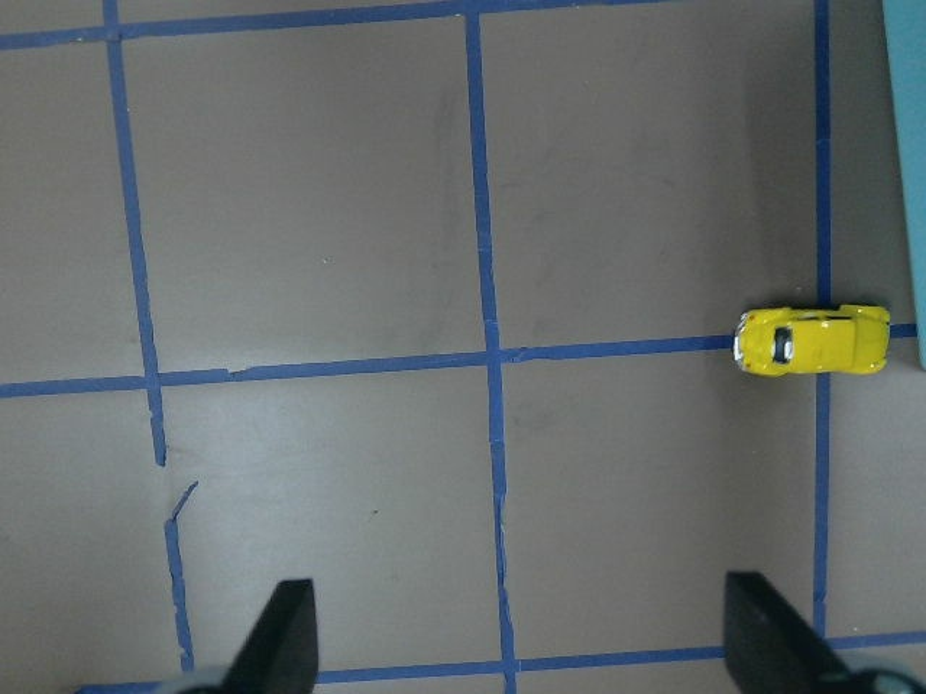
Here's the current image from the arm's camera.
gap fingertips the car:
35.2 centimeters
